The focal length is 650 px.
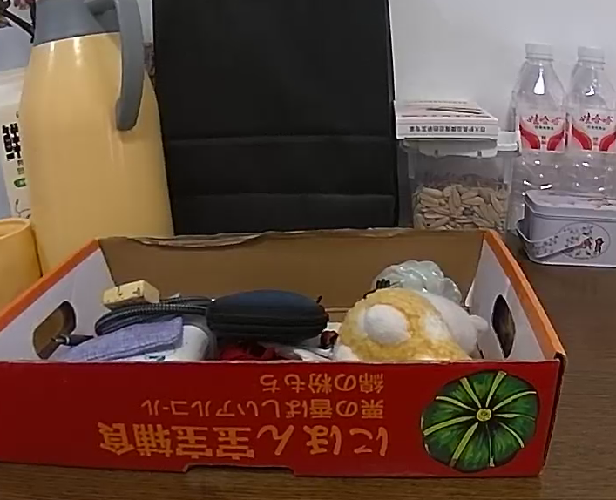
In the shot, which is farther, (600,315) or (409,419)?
(600,315)

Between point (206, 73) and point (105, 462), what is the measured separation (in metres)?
0.463

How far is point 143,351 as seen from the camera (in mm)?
377

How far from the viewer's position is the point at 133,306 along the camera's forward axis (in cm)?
40.6

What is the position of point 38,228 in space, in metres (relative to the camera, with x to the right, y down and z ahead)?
(-0.262, -0.028, 0.599)

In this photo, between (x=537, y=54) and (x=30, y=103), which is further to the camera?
(x=537, y=54)

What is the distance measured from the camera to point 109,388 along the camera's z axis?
31.6 centimetres

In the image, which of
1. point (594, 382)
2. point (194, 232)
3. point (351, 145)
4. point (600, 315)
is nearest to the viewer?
point (594, 382)

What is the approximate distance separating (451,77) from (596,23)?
0.191 m

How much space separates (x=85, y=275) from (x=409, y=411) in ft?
1.015

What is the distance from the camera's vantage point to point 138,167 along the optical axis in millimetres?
590

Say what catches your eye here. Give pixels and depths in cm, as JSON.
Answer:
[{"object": "yellow thermos jug", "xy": [91, 125], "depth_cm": 55.7}, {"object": "red cardboard box", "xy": [260, 421], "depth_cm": 31.4}, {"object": "dark blue pouch", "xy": [269, 314], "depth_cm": 37.9}, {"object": "seed jar", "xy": [461, 185], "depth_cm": 64.3}, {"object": "yellow plush toy", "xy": [404, 329], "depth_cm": 33.1}, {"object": "black paper bag", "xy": [278, 90], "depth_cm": 66.8}]

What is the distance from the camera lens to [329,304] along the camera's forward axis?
535 mm

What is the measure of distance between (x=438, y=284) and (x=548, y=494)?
0.196m

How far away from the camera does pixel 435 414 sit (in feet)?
0.995

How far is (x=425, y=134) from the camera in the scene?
1.978 ft

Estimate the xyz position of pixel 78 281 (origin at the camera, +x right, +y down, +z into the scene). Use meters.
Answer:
(-0.180, 0.021, 0.489)

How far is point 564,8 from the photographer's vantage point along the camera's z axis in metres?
0.685
